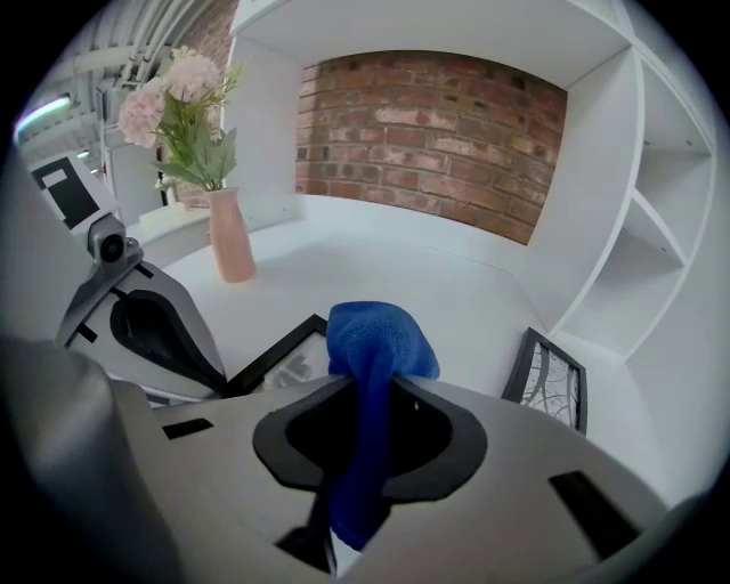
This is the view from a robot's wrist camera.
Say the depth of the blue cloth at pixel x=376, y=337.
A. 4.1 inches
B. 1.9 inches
A.
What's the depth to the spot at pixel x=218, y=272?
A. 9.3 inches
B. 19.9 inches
A.
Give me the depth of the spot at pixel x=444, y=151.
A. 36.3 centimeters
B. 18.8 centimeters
A.
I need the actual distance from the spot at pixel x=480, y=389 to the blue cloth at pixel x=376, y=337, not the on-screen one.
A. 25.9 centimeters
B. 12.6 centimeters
B.
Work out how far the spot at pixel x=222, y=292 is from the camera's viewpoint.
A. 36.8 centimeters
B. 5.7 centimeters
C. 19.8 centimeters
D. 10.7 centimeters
C.
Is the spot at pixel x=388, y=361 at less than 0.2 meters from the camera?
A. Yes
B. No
A.
